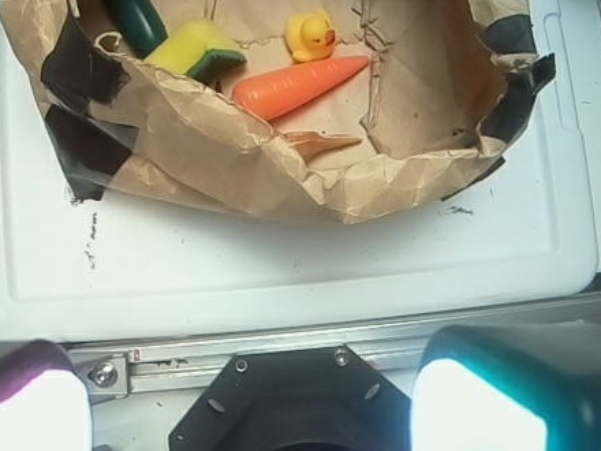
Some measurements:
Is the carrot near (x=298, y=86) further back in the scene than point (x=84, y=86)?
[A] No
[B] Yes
B
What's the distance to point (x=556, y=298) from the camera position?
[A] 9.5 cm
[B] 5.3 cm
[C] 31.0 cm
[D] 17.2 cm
C
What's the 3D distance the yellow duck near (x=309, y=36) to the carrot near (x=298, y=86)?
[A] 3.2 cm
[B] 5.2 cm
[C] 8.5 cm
A
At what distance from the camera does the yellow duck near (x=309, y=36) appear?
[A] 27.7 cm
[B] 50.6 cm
A
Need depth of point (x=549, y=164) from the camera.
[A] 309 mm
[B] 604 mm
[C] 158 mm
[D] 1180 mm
A
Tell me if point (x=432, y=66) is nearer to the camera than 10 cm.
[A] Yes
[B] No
B
